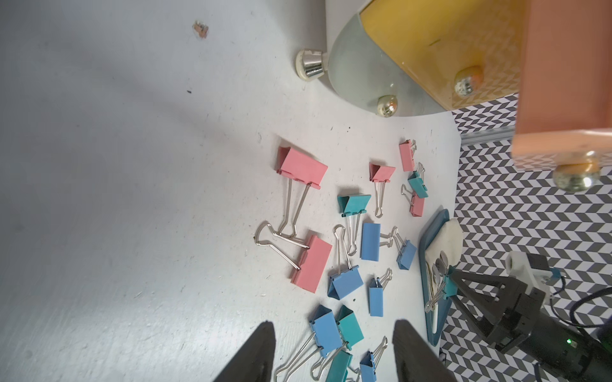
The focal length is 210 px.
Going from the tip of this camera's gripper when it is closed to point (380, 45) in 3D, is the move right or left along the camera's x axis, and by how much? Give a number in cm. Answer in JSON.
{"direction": "right", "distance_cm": 4.2}

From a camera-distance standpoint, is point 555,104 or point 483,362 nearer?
point 555,104

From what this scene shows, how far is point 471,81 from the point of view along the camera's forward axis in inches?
7.28

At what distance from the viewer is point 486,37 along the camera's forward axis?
145 millimetres

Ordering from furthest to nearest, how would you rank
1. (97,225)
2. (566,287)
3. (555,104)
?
1. (566,287)
2. (97,225)
3. (555,104)

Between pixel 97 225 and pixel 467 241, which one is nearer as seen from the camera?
pixel 97 225

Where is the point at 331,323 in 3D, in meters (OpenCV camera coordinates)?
(0.011, 0.132, 0.248)

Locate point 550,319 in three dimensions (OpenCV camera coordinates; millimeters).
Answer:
(286, 138, 266)

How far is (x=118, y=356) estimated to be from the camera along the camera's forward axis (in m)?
0.127

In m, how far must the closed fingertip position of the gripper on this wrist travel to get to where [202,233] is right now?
0.113

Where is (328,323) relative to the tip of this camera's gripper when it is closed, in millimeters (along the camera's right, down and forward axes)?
(8, 80, 151)

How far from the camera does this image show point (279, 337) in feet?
0.696

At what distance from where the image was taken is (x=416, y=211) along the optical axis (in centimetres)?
46.4

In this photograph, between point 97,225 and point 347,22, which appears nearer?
point 97,225

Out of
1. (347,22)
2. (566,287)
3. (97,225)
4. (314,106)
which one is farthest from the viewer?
(566,287)

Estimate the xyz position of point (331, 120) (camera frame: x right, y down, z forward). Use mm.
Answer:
(13, -95, 266)

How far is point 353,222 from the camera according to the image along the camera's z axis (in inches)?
12.08

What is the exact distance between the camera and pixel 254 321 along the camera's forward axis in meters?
0.193

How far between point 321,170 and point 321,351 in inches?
7.70

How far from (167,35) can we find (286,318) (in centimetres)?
23.7

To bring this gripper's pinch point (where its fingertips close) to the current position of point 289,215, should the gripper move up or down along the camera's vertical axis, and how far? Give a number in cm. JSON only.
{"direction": "up", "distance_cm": 3.7}

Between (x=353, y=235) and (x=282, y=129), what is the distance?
170 mm

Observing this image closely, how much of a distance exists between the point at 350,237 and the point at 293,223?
106 millimetres

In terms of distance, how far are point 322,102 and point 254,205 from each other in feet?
0.469

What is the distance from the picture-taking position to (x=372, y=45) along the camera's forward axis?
0.153 m

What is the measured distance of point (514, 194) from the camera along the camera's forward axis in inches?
27.43

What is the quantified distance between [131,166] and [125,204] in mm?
21
